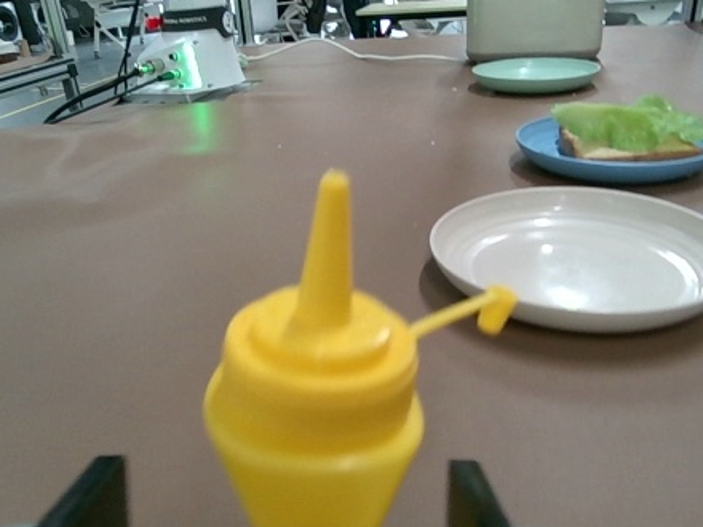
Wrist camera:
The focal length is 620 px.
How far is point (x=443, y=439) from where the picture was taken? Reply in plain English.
Looking through the camera, point (x=443, y=439) is about 29.7 cm away.
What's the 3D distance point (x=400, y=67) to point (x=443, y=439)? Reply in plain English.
The direct distance between point (x=400, y=67) and point (x=443, y=439) works out to 105.2 cm.
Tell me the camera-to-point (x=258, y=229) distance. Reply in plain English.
In this image, the depth of point (x=258, y=229) is roughly 54.2 cm.
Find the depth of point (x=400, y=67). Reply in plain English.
The camera is separated from point (x=400, y=67) by 123.3 cm.
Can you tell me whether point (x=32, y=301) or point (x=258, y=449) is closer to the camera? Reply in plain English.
Weighing point (x=32, y=301) against point (x=258, y=449) for camera distance, the nearer is point (x=258, y=449).
